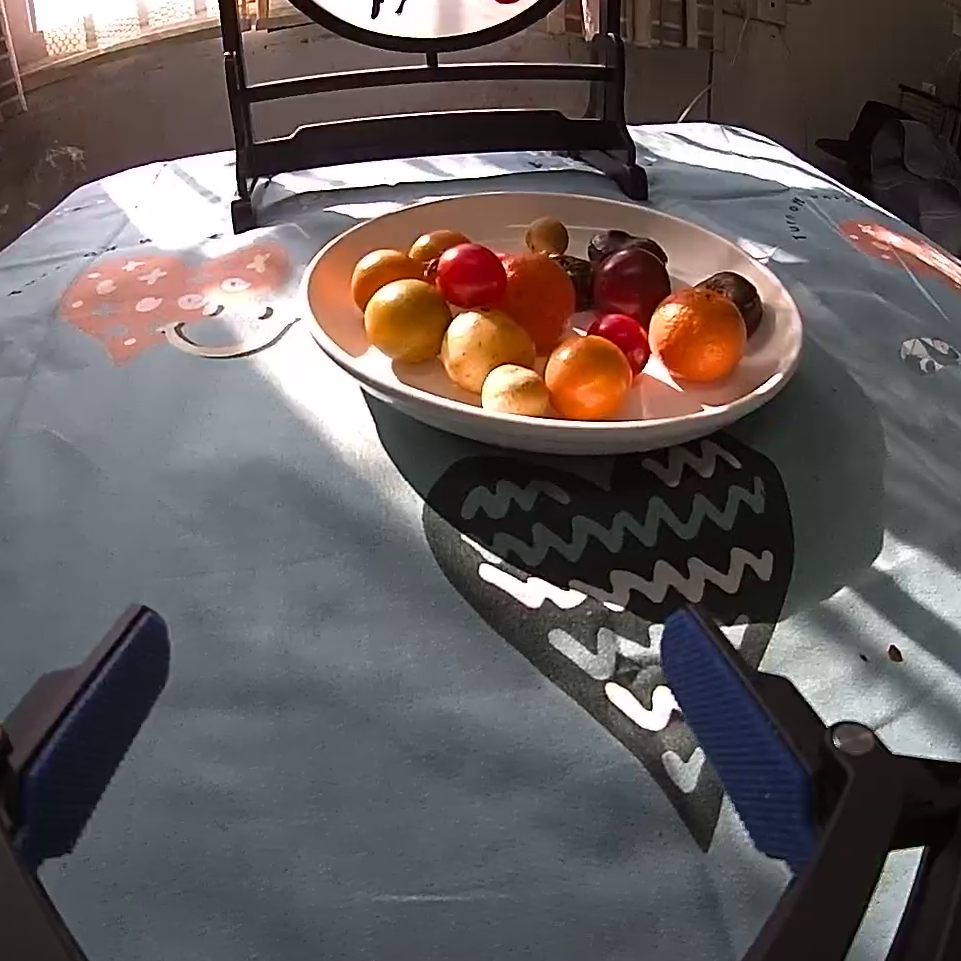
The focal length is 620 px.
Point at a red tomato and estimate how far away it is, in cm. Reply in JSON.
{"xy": [471, 276], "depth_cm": 25.6}
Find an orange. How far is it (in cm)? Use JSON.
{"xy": [698, 330], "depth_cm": 24.1}
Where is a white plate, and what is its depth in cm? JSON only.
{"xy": [503, 222], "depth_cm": 38.6}
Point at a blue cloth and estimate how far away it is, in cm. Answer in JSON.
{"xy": [404, 785], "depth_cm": 14.7}
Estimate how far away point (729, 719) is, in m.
0.081
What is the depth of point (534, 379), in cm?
22.7
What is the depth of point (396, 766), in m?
0.152
